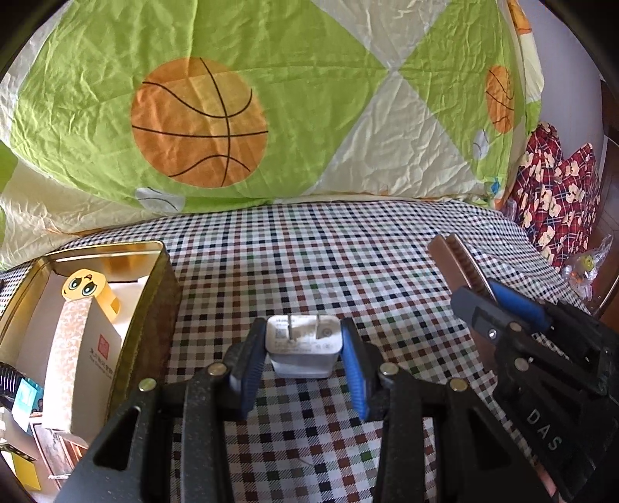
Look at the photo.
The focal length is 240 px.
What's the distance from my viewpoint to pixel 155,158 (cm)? 20.5 centimetres or so.
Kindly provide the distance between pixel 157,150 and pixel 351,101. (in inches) 9.2 inches or so.
